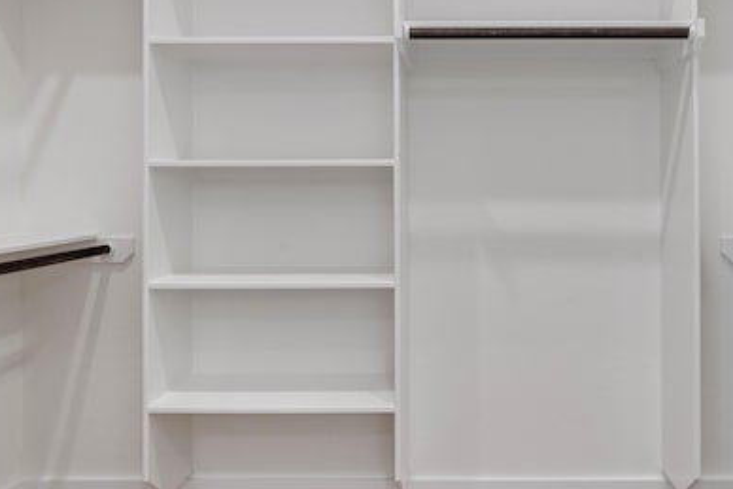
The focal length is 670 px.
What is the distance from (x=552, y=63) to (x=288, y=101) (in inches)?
35.1

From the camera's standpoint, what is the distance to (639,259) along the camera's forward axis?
2.16 m

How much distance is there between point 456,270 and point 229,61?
1018 mm

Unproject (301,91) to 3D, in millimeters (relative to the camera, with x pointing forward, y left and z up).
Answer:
(2255, 213, 514)

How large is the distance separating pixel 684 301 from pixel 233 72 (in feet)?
5.32

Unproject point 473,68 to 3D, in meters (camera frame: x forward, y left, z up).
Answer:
(2.15, -0.35, 0.58)

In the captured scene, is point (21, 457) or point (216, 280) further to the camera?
point (21, 457)

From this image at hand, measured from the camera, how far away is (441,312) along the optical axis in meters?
2.27

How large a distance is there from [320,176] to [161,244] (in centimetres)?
52

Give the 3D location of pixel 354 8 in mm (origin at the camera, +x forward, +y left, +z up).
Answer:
(2214, 40, 793)

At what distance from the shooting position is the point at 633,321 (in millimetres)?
2181

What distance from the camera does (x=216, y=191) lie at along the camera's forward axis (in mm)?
2320

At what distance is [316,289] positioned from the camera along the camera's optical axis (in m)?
2.24

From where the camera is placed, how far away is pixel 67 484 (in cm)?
247

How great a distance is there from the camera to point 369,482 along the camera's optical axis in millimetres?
2328

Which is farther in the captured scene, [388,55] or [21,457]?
[21,457]

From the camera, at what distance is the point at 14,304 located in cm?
239

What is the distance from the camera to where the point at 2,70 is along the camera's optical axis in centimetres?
228

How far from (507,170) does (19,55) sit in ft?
5.43

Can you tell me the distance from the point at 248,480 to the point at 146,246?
2.85 feet

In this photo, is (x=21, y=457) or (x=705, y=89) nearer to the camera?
(x=705, y=89)
